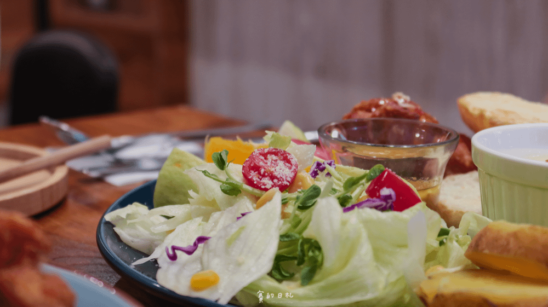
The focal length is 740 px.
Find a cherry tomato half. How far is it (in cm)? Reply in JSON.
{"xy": [270, 169], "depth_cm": 33.8}
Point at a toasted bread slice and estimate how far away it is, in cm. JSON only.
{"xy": [458, 197], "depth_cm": 38.5}
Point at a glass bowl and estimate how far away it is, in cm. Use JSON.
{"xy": [393, 148], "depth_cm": 35.6}
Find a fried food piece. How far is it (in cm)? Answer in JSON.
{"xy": [416, 113], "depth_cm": 42.4}
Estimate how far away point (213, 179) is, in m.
0.344
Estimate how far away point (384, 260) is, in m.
0.300
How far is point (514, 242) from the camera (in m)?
0.277
